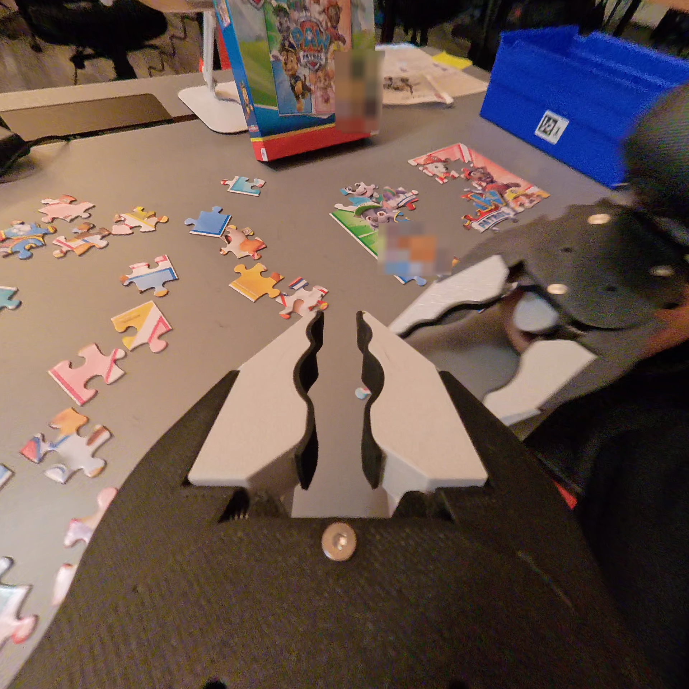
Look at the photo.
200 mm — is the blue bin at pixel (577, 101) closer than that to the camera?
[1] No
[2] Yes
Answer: 1
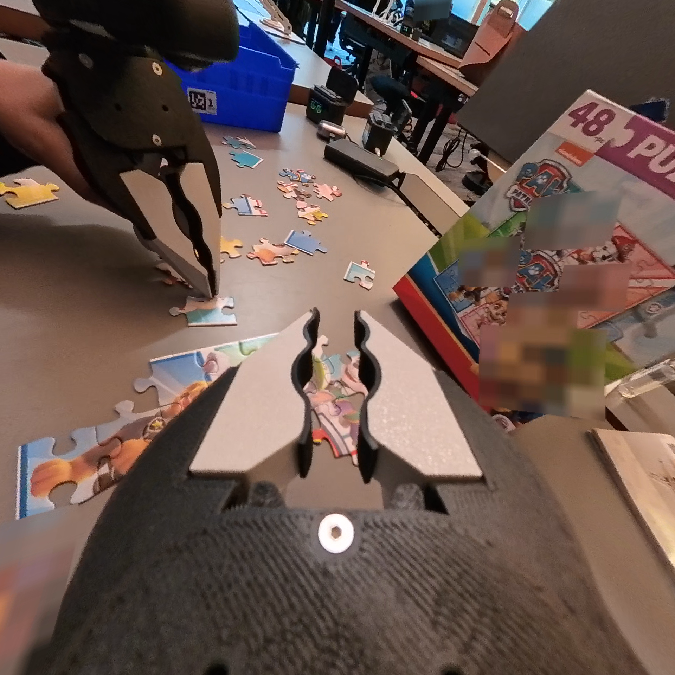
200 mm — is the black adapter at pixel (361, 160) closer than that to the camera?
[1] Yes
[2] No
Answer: 2
